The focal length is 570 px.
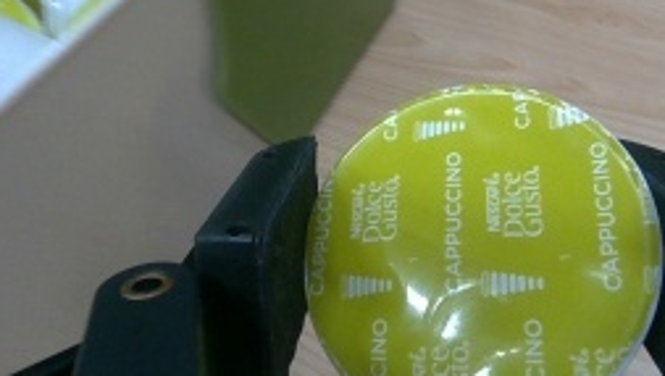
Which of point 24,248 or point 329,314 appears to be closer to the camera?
point 329,314

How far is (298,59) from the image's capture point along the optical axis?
0.222 m

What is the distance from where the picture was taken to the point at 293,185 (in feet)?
0.282

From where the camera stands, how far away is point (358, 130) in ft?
0.851

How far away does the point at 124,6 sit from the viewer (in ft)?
0.457

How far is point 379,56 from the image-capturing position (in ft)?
0.944

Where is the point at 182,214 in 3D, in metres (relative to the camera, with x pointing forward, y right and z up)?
(0.196, -0.048, -0.008)

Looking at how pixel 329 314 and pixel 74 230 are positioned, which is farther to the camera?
pixel 74 230

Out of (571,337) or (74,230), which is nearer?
(571,337)

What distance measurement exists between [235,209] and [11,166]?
0.239 feet

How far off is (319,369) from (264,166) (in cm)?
12.5

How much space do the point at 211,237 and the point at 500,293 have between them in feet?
0.127

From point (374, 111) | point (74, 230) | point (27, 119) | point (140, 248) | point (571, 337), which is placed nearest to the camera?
point (571, 337)

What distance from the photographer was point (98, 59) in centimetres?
13.8

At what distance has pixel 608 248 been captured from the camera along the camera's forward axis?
74 millimetres

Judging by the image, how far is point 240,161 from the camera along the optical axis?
0.716 feet

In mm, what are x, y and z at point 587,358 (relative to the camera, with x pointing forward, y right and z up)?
(72, 33, -22)

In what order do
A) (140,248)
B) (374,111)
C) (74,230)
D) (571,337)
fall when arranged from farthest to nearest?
1. (374,111)
2. (140,248)
3. (74,230)
4. (571,337)

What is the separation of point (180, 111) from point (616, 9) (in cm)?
24.7

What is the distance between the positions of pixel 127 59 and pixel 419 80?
0.160 meters

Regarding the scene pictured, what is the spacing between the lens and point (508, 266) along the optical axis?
77mm

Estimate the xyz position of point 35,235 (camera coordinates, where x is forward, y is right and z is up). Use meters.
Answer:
(0.141, -0.068, -0.011)

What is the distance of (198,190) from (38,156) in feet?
0.227
